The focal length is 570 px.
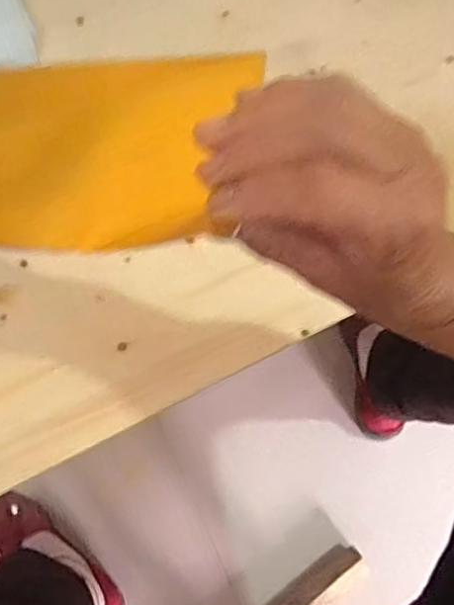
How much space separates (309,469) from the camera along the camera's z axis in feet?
2.735

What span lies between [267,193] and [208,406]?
66.0 cm

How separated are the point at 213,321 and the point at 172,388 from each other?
6.0 cm

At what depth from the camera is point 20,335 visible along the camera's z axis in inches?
17.56

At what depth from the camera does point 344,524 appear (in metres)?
0.814

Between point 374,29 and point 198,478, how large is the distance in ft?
1.989

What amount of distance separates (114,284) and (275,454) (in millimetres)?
469

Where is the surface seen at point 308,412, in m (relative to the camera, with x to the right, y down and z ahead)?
(0.119, 0.162, 0.848)

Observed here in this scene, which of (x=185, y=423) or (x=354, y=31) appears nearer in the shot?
(x=354, y=31)

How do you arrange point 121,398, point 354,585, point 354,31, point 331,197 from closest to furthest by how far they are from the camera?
1. point 331,197
2. point 121,398
3. point 354,31
4. point 354,585

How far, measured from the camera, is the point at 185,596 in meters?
0.773

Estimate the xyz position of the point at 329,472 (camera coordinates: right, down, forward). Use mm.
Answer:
(148, 244, 834)

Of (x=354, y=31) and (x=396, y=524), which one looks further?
(x=396, y=524)

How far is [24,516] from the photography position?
0.748 metres

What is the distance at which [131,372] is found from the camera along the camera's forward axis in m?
0.439

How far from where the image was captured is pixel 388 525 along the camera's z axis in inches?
31.95

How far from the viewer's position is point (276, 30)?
0.550m

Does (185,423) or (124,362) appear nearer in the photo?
(124,362)

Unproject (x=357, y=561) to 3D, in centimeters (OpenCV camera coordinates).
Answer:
(17.2, 34.2, 76.9)

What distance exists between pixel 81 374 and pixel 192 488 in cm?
42.3

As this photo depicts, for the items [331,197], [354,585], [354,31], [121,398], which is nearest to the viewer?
[331,197]

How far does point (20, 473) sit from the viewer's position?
1.366 feet

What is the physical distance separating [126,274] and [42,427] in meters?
0.134
